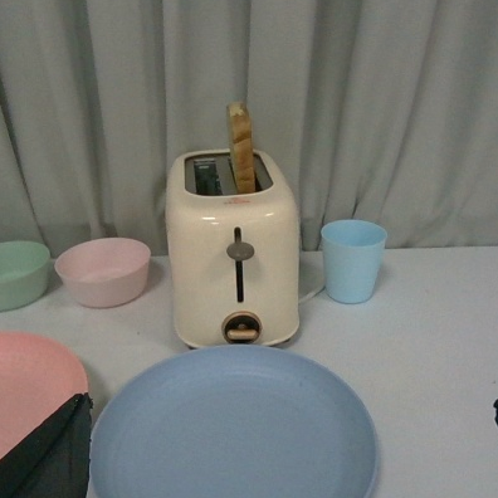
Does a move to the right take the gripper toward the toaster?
No

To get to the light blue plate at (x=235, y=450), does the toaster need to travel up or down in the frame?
Down

